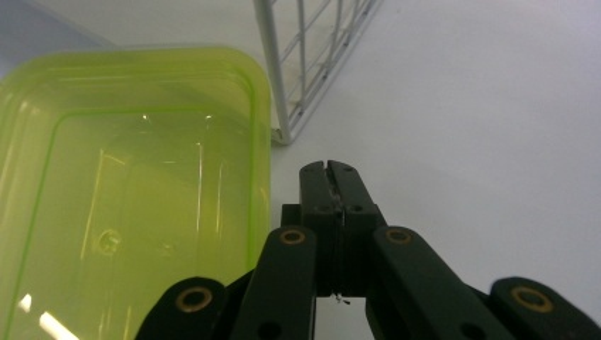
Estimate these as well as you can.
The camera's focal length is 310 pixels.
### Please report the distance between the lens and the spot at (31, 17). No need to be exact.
Roughly 8 in from the viewpoint.

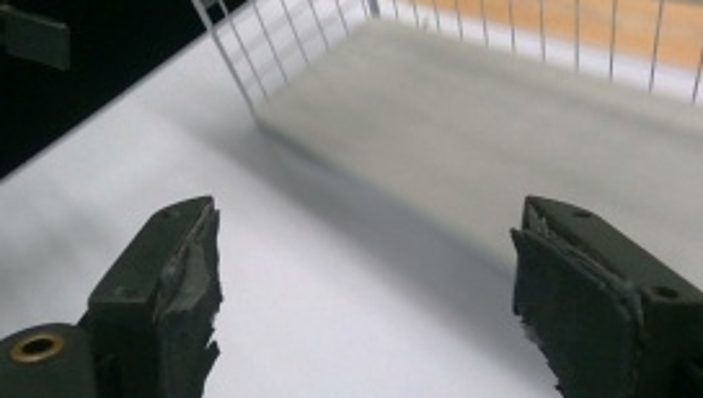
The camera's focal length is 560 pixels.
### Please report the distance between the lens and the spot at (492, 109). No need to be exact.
Roughly 15 in from the viewpoint.

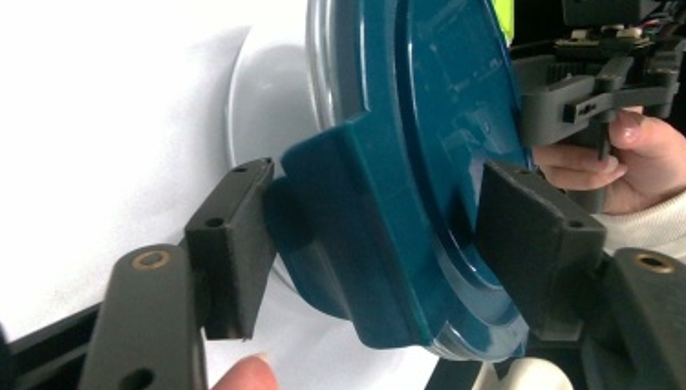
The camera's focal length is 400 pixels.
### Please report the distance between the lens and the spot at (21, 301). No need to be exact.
Roughly 3 in from the viewpoint.

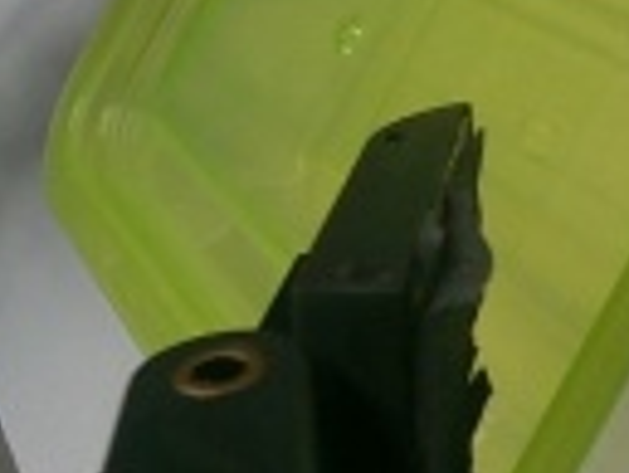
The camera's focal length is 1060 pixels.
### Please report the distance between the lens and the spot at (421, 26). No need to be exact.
Roughly 8 in from the viewpoint.

